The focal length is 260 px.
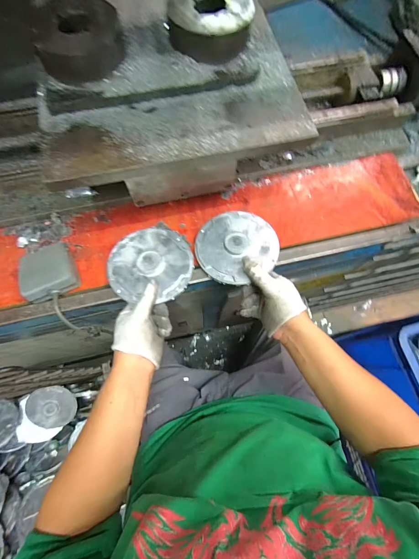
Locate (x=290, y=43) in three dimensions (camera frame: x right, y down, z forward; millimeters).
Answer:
(214, -627, 703)

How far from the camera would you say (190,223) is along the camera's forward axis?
1.583 ft

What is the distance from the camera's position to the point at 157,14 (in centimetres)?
38.4

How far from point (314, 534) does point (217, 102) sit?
0.479 m

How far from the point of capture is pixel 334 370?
36.1cm

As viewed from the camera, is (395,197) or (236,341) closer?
(395,197)

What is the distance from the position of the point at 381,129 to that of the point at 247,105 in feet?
1.168

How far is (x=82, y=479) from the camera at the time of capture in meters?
0.311

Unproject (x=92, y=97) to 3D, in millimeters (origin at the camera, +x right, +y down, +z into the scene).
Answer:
(-152, -238, 346)

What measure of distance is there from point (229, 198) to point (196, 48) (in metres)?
0.222

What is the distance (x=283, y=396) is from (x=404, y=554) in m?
0.332

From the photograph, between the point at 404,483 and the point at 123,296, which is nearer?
the point at 404,483

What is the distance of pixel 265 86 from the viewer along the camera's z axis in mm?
373

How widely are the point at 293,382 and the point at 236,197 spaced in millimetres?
379

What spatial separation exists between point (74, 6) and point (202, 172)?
0.835 ft

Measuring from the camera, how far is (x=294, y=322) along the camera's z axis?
0.380 metres

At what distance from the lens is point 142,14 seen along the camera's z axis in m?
0.386

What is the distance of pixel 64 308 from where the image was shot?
0.415 meters

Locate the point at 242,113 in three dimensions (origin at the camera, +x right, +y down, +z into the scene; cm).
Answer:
(4.5, -22.3, 35.6)

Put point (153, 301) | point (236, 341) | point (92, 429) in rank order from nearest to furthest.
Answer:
point (92, 429), point (153, 301), point (236, 341)

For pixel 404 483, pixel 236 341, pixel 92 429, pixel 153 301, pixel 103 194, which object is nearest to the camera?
pixel 404 483

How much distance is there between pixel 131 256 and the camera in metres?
0.443

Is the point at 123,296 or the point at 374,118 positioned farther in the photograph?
the point at 374,118
